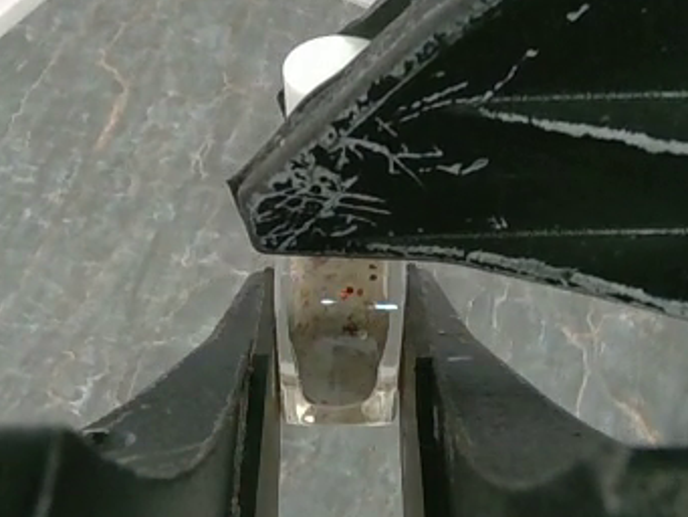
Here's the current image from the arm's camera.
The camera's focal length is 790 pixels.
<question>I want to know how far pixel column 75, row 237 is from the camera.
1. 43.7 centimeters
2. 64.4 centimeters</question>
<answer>2. 64.4 centimeters</answer>
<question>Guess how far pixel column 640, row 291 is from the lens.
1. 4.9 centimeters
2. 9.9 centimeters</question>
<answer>2. 9.9 centimeters</answer>
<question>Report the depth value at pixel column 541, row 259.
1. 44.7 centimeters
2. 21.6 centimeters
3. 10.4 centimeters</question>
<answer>3. 10.4 centimeters</answer>
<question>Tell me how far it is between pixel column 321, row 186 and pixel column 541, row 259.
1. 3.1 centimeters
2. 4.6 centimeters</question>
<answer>1. 3.1 centimeters</answer>
